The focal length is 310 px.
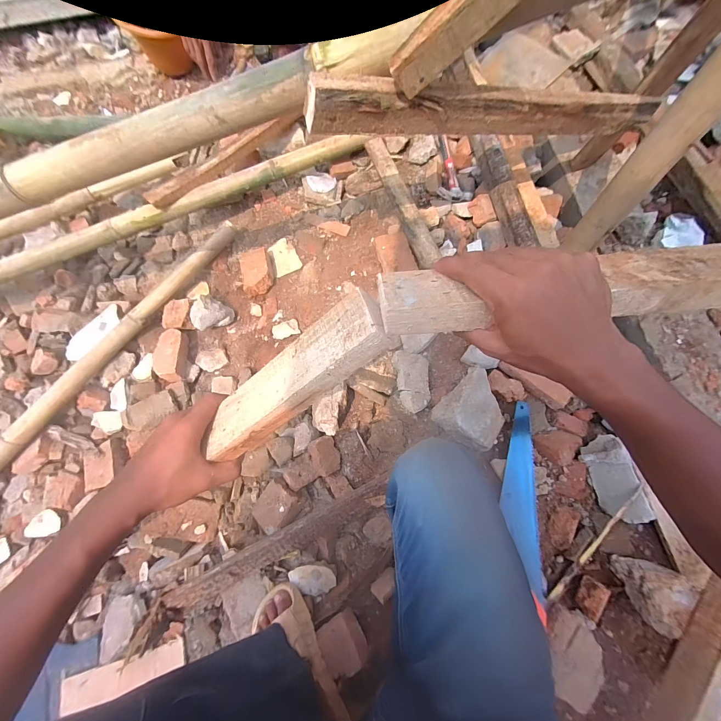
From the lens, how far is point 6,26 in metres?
1.177

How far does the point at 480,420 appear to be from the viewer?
0.615 meters

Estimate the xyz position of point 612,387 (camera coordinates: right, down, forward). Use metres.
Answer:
(0.184, 0.019, 0.224)

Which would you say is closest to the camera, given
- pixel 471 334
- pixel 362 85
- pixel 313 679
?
pixel 471 334

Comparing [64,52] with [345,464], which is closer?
[345,464]

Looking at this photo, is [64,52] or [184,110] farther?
[64,52]

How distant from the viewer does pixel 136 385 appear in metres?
0.822

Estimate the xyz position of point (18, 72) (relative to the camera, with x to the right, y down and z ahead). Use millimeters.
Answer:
(-1279, -1080, 1148)

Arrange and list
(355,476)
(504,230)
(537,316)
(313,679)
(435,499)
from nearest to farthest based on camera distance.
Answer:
(537,316)
(435,499)
(313,679)
(355,476)
(504,230)

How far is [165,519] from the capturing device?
694mm

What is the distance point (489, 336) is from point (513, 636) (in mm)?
319

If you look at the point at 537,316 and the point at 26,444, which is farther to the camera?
the point at 26,444

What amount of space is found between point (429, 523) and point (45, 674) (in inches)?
34.01

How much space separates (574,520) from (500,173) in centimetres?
85.3

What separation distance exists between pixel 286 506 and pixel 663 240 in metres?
1.082

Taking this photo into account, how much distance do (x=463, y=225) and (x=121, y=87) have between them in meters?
1.306

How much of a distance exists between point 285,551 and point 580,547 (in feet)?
1.939

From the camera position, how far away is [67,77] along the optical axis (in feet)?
3.690

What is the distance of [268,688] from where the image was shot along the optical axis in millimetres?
416

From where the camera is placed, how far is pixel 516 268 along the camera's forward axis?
0.227 meters

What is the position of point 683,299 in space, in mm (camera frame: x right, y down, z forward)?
(276, -52, 262)

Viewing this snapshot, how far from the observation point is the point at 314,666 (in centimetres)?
53.8

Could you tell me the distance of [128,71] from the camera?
1095mm
